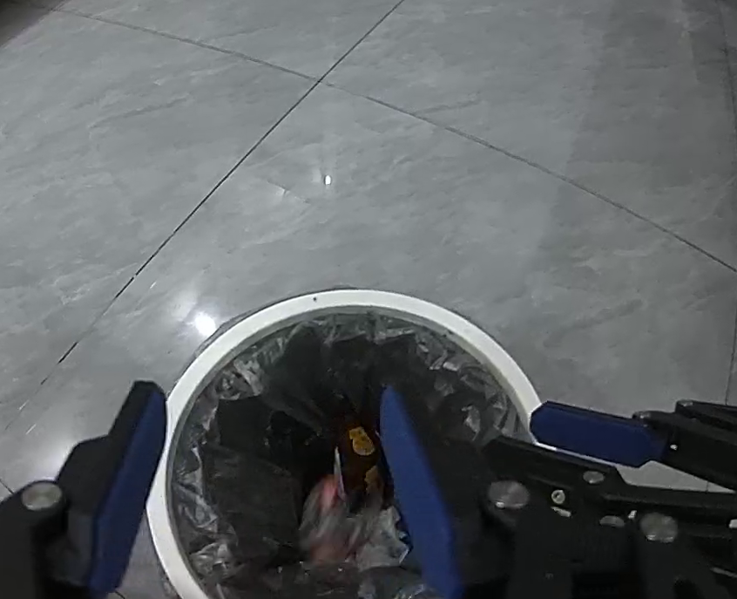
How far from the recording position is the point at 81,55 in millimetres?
927

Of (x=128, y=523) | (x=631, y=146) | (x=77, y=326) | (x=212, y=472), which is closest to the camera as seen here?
(x=128, y=523)

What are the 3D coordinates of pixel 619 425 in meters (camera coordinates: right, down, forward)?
(0.102, 0.051, 0.195)

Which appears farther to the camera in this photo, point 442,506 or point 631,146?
point 631,146

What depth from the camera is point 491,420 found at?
1.074 feet

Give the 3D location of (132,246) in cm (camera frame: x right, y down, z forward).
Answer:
(-32.4, -7.1, 68.6)

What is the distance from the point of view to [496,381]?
33.6cm

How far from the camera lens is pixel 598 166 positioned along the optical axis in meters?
0.813

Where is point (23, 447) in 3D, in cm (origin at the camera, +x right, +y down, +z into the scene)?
(-40.4, 19.0, 53.0)

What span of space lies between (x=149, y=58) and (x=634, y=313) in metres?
0.967

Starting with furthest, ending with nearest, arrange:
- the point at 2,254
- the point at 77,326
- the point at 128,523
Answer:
the point at 2,254 > the point at 77,326 > the point at 128,523

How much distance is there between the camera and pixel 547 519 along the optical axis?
0.087 metres

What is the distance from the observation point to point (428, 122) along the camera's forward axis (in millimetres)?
838

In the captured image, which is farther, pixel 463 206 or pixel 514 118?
pixel 514 118

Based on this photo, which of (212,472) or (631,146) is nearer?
(212,472)

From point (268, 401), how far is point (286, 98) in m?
0.656

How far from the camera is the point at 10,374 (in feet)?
1.884

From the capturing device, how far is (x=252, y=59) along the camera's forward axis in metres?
0.914

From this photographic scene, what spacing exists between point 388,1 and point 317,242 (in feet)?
2.233

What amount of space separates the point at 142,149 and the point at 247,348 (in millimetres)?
594

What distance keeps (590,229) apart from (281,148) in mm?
486

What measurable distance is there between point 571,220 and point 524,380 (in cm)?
49.2

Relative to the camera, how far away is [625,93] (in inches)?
36.57
